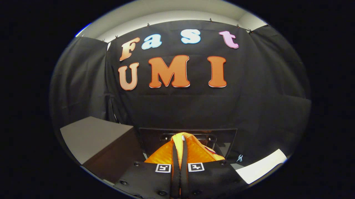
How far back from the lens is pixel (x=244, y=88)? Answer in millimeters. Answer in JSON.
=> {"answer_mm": 695}
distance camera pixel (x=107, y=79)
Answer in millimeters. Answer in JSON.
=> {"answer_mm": 827}
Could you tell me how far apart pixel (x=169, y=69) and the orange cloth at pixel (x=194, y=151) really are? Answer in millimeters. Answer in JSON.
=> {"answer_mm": 781}
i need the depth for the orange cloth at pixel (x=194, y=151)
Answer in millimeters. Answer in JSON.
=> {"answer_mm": 98}
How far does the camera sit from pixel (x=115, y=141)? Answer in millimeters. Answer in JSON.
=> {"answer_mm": 214}
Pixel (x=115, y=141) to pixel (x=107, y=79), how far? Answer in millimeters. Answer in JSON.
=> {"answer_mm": 1069}
